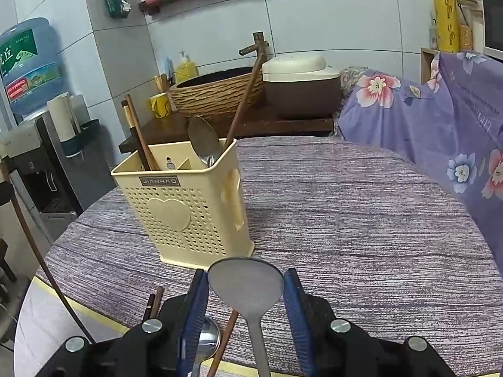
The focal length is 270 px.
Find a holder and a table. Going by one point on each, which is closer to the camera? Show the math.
Holder: at (184, 206), depth ≈ 27.6 cm
Table: at (353, 232), depth ≈ 34.5 cm
Comparison: 27.6 < 34.5
Closer to the camera: holder
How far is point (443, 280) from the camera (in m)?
0.241
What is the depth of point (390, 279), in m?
0.271
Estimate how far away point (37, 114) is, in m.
0.713
